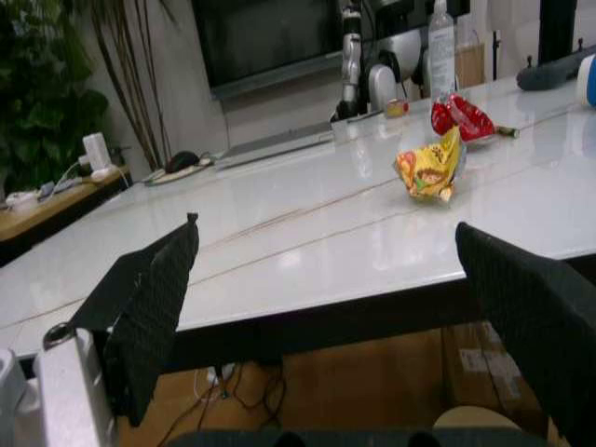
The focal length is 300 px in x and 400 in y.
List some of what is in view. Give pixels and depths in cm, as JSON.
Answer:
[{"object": "yellow wrapper", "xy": [431, 167], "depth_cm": 35.0}, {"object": "red wrapper", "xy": [461, 115], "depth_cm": 46.5}]

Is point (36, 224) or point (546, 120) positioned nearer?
point (546, 120)

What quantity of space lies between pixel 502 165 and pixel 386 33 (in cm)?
86.5

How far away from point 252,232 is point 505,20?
2227mm

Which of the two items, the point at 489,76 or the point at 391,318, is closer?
the point at 391,318

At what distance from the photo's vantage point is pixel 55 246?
1.923 feet

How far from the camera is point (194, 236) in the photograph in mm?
119

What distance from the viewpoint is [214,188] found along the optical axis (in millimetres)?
638

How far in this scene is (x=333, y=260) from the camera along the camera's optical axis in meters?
0.293

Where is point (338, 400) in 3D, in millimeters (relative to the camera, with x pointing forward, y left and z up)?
(1168, -162, -507)

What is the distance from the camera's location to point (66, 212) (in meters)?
1.231

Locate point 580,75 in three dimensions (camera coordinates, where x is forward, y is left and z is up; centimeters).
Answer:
(46.8, -44.0, 17.5)

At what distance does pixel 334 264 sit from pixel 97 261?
14.67 inches

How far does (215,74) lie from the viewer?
2387 mm

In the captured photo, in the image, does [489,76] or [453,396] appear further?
[489,76]

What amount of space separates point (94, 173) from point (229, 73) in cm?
119.6

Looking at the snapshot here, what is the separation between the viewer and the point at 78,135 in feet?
7.500

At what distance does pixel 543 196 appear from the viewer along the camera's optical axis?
294mm
